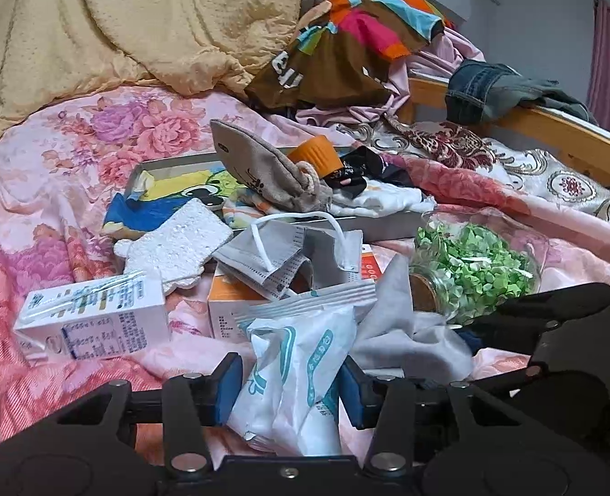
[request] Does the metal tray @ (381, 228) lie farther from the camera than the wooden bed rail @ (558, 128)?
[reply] no
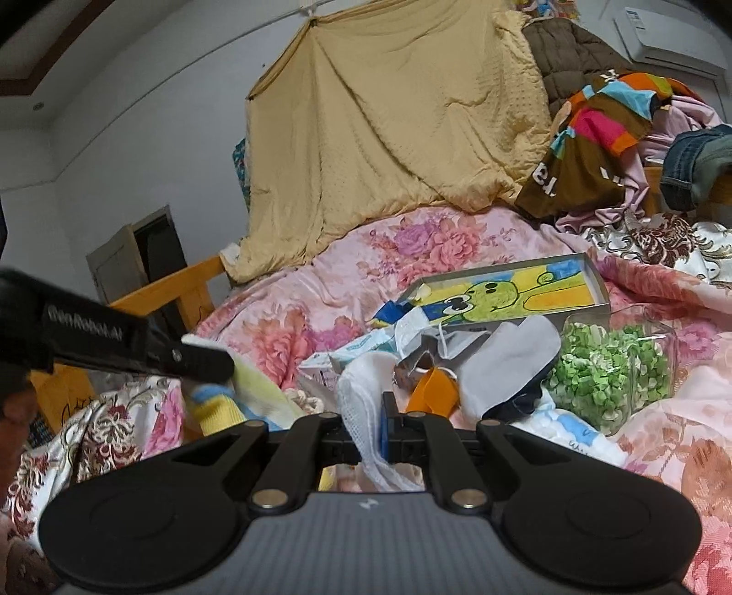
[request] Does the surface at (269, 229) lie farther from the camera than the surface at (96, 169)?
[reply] no
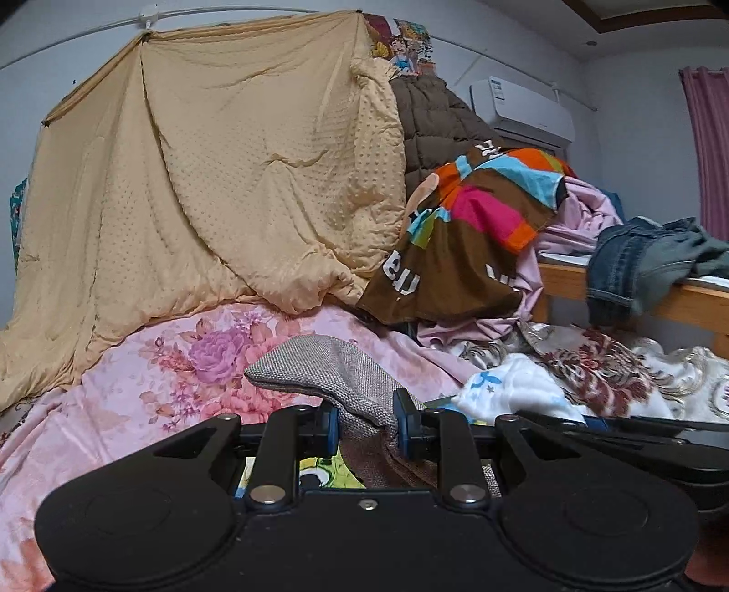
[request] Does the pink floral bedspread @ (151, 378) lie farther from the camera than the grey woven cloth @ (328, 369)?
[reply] yes
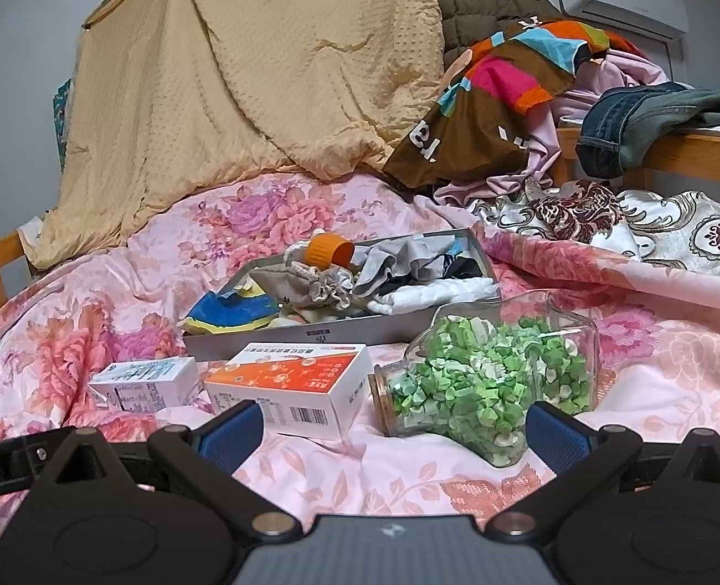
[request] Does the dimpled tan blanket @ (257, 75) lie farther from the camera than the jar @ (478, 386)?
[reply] yes
